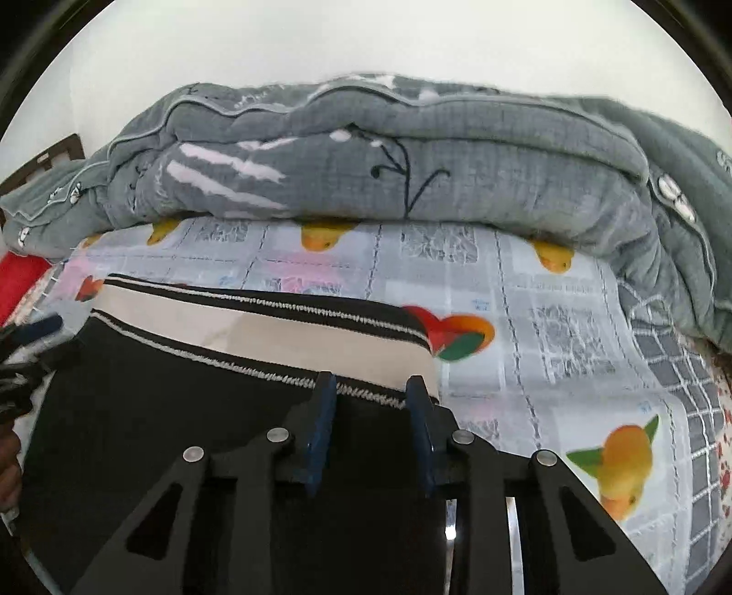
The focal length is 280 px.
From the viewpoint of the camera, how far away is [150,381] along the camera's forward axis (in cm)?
13.1

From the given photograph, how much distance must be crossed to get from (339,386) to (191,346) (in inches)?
3.51

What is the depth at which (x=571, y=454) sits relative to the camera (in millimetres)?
121

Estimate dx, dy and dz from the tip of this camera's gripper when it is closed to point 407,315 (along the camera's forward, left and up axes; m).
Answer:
(0.023, -0.019, 0.035)

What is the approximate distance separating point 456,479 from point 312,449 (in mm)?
44

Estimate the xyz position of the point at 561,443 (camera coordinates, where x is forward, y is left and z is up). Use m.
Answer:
(0.129, -0.115, -0.079)

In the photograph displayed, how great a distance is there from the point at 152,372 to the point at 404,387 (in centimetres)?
15.2

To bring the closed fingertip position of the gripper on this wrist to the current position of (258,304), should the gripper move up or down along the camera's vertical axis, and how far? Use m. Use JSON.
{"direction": "up", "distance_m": 0.041}

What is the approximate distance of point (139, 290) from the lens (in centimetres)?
16.6

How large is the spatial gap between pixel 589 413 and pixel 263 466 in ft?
0.637

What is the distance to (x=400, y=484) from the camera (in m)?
0.105

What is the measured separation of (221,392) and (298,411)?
0.196 feet

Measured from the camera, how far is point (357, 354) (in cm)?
12.9

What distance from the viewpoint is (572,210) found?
8.13 inches

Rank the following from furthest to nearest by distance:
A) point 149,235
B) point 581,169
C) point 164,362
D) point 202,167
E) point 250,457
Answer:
point 149,235 → point 202,167 → point 581,169 → point 164,362 → point 250,457

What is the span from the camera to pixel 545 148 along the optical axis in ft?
0.603

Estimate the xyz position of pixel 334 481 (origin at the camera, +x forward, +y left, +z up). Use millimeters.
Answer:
(104, 15, -72)

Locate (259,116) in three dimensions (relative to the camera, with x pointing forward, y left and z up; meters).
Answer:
(0.239, 0.124, 0.216)

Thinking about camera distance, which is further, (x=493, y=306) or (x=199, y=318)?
(x=493, y=306)

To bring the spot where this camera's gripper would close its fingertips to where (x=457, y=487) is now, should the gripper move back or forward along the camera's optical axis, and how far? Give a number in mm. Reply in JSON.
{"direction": "back", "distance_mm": 62}

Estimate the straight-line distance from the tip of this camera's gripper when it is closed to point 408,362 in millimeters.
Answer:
21

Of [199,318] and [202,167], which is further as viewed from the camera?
[202,167]

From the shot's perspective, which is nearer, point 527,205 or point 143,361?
point 143,361

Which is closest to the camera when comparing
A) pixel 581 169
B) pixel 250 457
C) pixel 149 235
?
pixel 250 457

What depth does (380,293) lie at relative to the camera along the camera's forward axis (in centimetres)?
24.1

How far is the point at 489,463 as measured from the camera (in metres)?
0.067

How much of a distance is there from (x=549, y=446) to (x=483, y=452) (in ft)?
0.331
